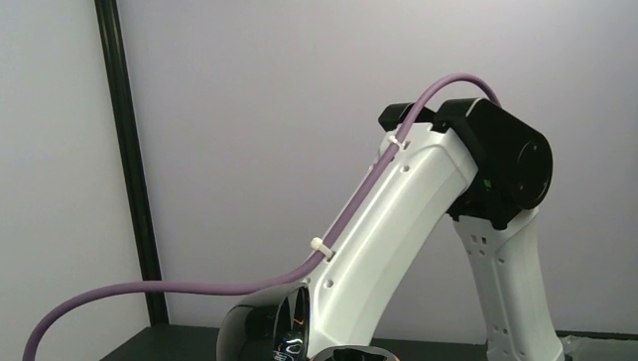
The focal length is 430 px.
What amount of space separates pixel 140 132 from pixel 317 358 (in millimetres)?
841

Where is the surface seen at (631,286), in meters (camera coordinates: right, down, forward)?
(0.536, 0.181, 0.695)

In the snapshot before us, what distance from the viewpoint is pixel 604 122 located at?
0.664m

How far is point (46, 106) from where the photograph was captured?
78.9 cm

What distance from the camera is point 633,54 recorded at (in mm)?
632

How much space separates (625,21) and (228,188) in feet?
2.509

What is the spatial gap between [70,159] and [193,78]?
27.4 cm

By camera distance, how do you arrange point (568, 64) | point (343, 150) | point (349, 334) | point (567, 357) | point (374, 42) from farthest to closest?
point (343, 150)
point (374, 42)
point (568, 64)
point (567, 357)
point (349, 334)

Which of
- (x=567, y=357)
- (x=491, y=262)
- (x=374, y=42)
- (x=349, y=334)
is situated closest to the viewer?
(x=349, y=334)

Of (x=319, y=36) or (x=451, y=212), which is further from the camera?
(x=319, y=36)

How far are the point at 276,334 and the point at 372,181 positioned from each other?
0.400 feet

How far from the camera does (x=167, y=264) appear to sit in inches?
39.45

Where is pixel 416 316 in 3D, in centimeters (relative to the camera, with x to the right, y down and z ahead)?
(19.1, 26.7, 83.0)

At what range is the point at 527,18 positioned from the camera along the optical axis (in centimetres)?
67.4

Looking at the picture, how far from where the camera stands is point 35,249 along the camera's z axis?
76.2cm

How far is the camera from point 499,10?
2.250 feet

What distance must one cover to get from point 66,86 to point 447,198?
79.3cm

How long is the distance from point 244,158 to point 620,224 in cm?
69.7

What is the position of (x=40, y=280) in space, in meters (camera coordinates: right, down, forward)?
(-0.477, 0.171, 0.768)

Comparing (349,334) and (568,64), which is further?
(568,64)

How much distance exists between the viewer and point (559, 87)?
2.223 feet

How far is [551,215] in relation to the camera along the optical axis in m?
0.718

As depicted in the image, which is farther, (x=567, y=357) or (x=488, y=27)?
(x=488, y=27)
